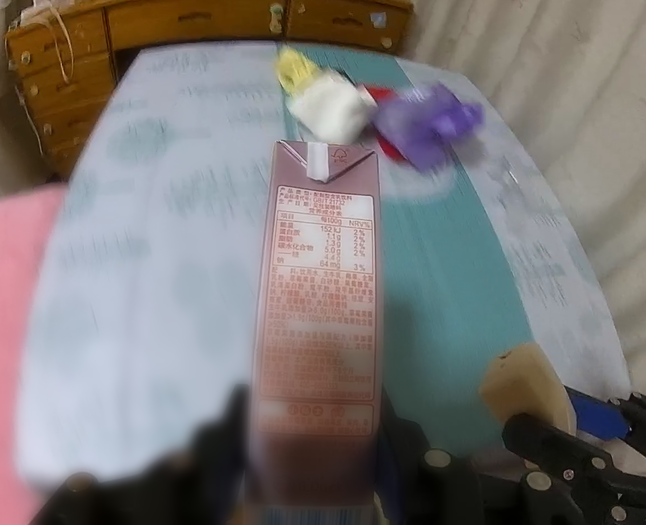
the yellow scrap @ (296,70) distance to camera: 405 millimetres
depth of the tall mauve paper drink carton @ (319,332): 88 millimetres
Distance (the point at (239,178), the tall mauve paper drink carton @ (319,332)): 274 millimetres
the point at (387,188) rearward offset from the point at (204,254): 85 millimetres
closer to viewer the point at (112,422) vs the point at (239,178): the point at (112,422)
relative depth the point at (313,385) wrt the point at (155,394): -123 millimetres
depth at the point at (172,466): 58 millimetres
